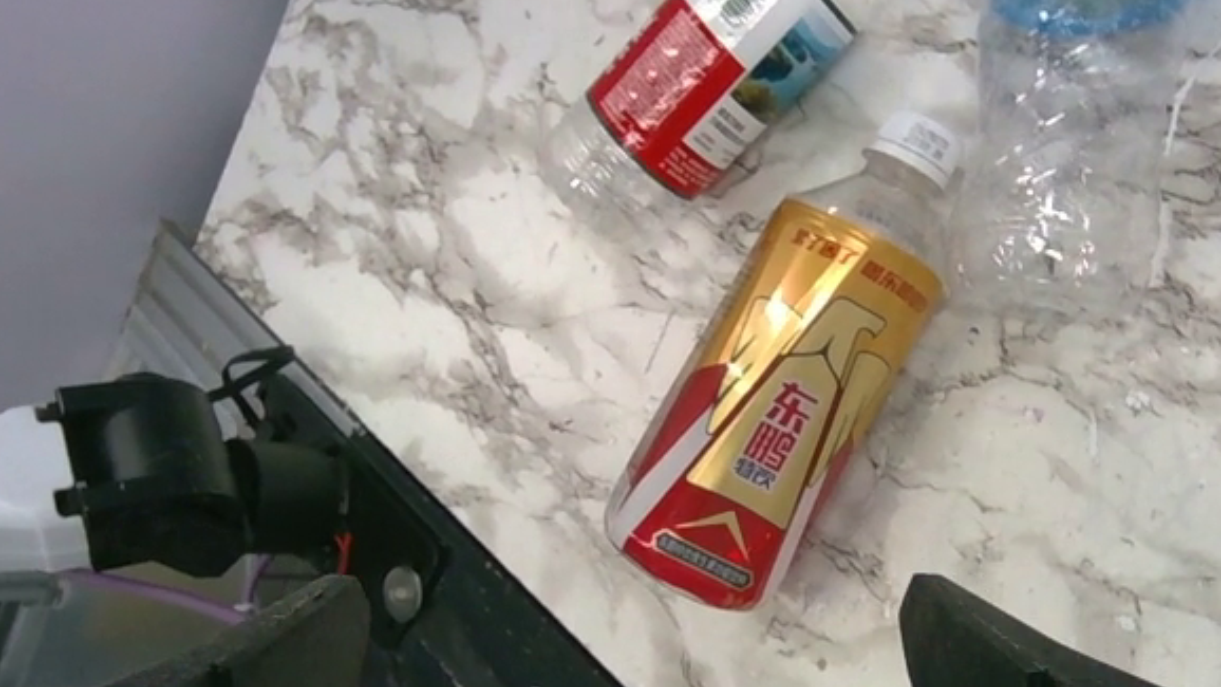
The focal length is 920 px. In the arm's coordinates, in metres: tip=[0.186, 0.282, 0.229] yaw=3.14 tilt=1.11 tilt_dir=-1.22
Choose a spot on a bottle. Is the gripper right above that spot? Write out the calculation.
Bottle: pixel (772, 404)
Going straight down, the gripper lands at: (994, 588)
Error right in the image ≈ -0.053 m
Error up in the image ≈ 0.062 m
Image right, in the arm's axes = (cos(yaw), sin(yaw)) = (cos(3.14), sin(3.14)) = (-1.000, 0.002)
Image up, in the arm's axes = (-sin(yaw), cos(yaw)) = (-0.002, -1.000)
Move = error right × image right + error up × image up = -0.053 × (-1.000, 0.002) + 0.062 × (-0.002, -1.000) = (0.053, -0.062) m
Goal = tip + move = (0.186, 0.282) + (0.053, -0.062) = (0.239, 0.220) m
Length of the move = √(0.053² + (-0.062)²) = 0.082 m
Lined up (within 0.02 m)? 0.082 ≥ 0.02, so no
